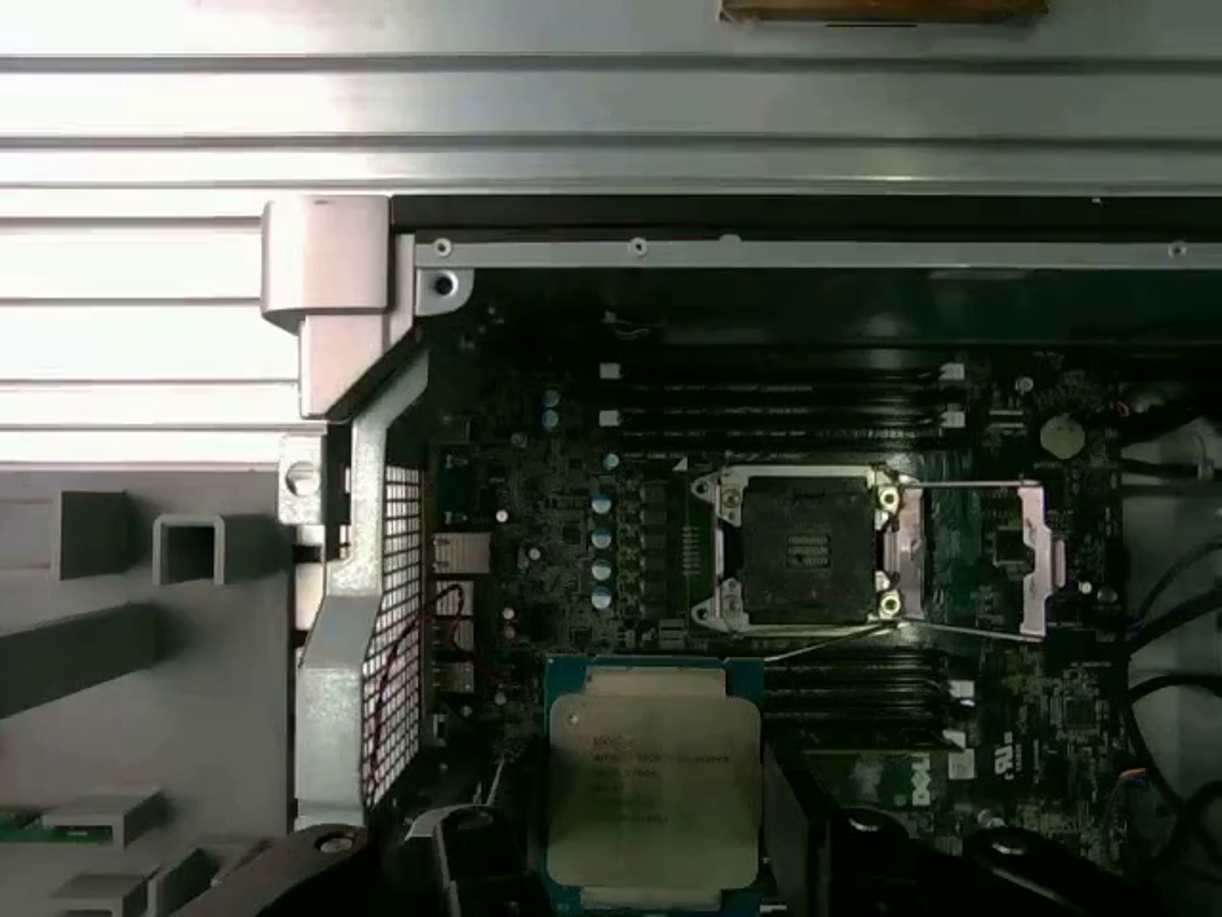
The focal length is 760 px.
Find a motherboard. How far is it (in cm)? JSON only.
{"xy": [652, 501], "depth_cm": 33.2}
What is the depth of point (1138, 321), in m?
0.284
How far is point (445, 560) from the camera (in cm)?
30.8
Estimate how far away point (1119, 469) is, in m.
0.339
